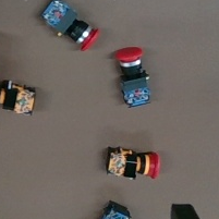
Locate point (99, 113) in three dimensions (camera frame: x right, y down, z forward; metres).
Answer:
(-0.015, 0.005, 0.616)

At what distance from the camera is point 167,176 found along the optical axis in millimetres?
669

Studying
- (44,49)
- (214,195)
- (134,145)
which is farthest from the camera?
(214,195)

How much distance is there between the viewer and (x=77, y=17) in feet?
1.847

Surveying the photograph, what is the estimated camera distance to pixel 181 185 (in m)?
0.678

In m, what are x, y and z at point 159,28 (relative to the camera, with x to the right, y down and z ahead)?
(0.069, -0.113, 0.587)

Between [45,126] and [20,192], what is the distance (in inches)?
4.32

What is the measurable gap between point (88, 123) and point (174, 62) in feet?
0.496

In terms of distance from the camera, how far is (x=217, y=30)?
60.2cm

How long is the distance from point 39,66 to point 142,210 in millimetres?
280

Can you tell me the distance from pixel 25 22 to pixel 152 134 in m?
0.248

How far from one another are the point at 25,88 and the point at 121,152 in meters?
0.167

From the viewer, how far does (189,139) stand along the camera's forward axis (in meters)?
0.653

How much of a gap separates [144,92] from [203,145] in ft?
0.461

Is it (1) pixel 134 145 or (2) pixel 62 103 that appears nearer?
(2) pixel 62 103

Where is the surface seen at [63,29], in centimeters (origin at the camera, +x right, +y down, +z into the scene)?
(-6.0, -10.4, 54.3)

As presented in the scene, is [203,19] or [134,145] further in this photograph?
[134,145]

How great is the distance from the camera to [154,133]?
2.102 ft

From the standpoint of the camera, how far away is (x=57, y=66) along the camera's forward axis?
22.92 inches

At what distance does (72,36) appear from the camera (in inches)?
21.54

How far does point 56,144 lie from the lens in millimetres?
622

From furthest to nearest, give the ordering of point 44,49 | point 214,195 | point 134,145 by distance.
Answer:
point 214,195 > point 134,145 > point 44,49
